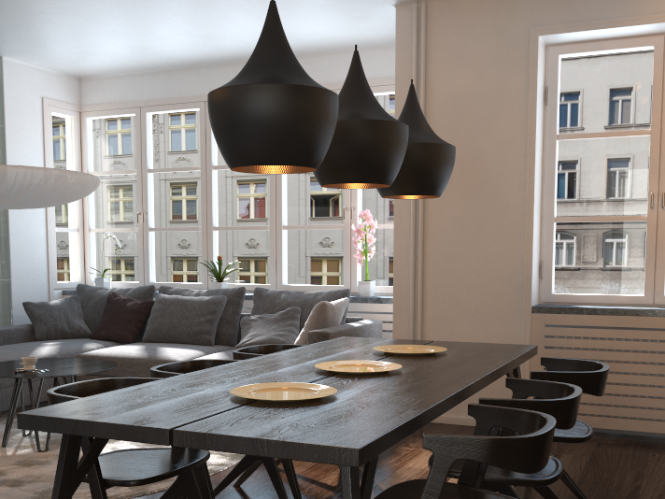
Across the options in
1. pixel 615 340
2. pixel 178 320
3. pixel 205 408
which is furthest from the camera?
pixel 178 320

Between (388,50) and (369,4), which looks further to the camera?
(388,50)

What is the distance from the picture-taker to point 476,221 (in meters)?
5.46

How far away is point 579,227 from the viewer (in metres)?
54.7

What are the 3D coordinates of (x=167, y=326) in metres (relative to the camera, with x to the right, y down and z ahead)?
(-1.31, 0.61, 6.51)

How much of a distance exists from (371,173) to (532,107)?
98.5 inches

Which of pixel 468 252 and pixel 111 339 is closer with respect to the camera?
pixel 468 252

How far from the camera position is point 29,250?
728 cm

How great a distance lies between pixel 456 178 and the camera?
552 cm

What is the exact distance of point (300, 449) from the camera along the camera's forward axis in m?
2.01

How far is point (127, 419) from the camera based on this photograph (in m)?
2.30

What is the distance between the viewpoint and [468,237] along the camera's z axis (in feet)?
18.0

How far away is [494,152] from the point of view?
17.8ft

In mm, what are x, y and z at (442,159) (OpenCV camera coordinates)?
(493, -400, 3789)

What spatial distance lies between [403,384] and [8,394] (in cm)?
356

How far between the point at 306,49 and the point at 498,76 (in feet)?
6.61

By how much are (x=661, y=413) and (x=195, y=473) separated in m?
3.11

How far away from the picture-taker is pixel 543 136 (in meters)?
5.55

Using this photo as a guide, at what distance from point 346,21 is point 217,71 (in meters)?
1.66

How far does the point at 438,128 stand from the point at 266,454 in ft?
12.6

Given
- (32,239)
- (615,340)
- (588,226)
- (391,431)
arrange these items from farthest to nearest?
1. (588,226)
2. (32,239)
3. (615,340)
4. (391,431)

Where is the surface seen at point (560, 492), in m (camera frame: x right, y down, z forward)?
(1.10, 1.17, 3.90)

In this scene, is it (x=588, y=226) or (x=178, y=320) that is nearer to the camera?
(x=178, y=320)
